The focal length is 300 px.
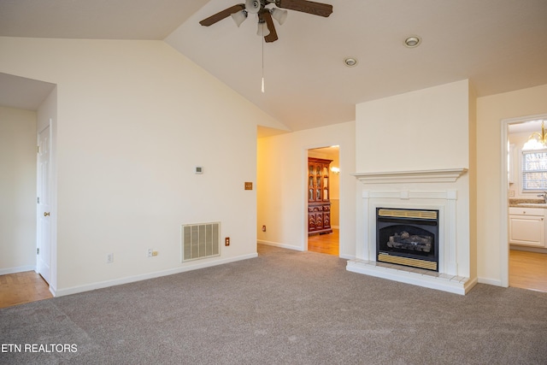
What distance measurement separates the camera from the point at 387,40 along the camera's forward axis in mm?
3346

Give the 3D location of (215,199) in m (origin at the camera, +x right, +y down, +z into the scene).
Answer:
(-0.93, 0.28, 4.91)

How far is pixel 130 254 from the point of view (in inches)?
157

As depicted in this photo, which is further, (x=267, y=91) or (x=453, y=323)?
(x=267, y=91)

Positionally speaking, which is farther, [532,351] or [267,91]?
[267,91]

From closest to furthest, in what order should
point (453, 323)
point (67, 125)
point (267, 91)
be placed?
1. point (453, 323)
2. point (67, 125)
3. point (267, 91)

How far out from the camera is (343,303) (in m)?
3.24

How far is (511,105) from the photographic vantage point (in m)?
3.84

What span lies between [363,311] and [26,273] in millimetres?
4708

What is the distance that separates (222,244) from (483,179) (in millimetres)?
3883

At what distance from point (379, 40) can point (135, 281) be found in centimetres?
420

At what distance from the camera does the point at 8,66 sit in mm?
3127

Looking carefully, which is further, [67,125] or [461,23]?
[67,125]

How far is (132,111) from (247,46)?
5.71 feet

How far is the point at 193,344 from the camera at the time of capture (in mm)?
2381

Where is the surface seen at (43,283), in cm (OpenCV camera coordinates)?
(-299, 131, 394)

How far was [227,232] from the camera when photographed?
199 inches

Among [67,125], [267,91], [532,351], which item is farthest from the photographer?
[267,91]

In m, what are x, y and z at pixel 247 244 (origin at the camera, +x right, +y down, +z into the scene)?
(-0.46, 1.08, 5.33)

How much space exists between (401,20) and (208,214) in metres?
3.61

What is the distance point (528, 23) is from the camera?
2773 millimetres

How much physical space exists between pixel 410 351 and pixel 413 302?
111 cm

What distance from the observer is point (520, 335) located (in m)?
2.54
